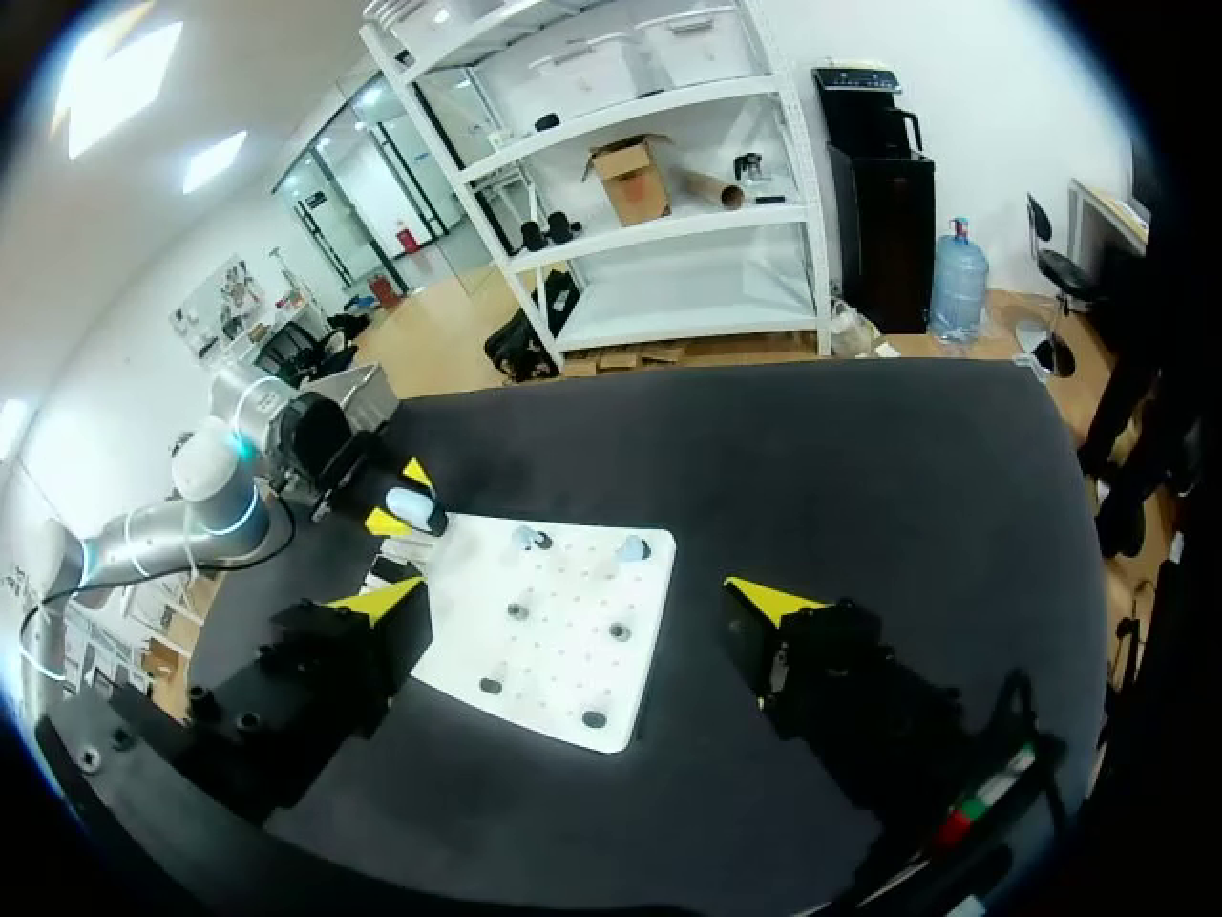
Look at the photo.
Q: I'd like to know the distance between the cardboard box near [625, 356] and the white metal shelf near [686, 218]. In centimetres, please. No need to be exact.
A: around 67 centimeters
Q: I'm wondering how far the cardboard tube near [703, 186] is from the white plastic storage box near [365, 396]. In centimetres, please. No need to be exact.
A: around 122 centimeters
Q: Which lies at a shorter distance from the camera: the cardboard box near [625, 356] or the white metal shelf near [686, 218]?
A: the white metal shelf
